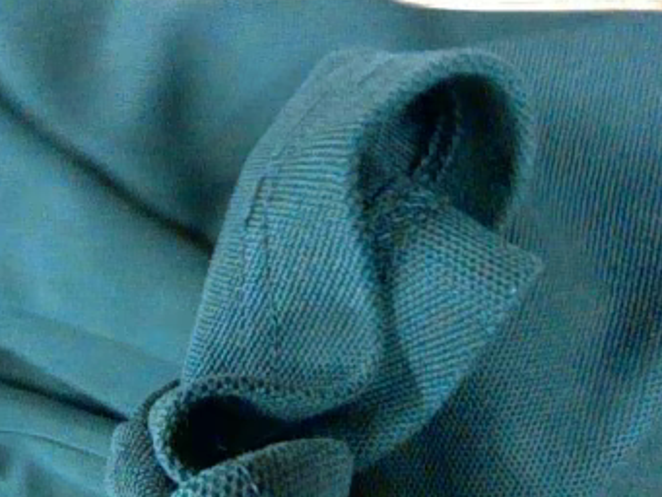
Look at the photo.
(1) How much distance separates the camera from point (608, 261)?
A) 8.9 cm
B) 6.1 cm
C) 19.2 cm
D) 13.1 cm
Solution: D
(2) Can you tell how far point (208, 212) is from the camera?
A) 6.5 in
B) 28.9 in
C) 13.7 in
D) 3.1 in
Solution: A
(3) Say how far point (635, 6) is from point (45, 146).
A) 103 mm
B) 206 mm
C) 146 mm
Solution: C
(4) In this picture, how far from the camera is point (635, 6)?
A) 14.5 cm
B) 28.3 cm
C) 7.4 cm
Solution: A
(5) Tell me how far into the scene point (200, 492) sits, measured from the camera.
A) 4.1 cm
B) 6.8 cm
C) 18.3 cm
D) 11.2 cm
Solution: B
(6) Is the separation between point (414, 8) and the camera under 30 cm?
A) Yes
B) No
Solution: A
